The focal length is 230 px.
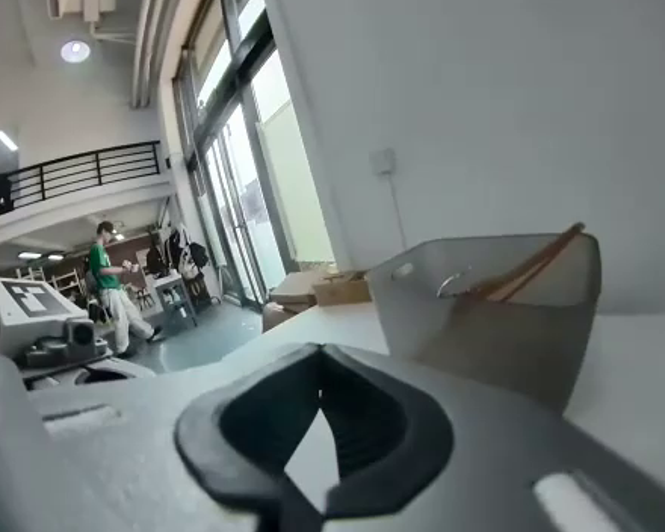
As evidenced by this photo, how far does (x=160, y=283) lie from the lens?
2.72 meters

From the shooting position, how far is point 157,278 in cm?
294.0

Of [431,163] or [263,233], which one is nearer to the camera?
[431,163]

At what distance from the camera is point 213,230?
3512 millimetres

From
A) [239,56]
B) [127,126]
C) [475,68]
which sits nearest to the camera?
[475,68]

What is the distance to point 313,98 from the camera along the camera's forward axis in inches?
33.84

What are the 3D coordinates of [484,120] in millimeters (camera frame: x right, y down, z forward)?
(444, -400, 500)

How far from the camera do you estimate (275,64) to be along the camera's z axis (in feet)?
4.37

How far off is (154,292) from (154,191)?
2.42 m

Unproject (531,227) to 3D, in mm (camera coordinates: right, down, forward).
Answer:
(575, -91, 535)

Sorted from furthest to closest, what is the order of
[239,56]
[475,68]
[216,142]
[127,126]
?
[127,126], [216,142], [239,56], [475,68]

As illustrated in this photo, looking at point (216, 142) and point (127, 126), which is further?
point (127, 126)

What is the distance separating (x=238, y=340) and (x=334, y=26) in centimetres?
276.2

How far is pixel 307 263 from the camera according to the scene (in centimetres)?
196.3

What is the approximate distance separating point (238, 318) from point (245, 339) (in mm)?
727

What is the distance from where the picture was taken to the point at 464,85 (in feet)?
1.59

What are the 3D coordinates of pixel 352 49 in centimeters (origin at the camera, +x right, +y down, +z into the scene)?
(9.0, -82.6, 63.7)

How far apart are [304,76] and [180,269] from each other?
3588 mm

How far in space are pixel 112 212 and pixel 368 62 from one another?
5.43 m

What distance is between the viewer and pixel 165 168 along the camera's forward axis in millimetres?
3888

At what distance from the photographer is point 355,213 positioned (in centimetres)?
96.2

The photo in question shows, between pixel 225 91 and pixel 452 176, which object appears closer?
pixel 452 176

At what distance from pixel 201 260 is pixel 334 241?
10.925 ft
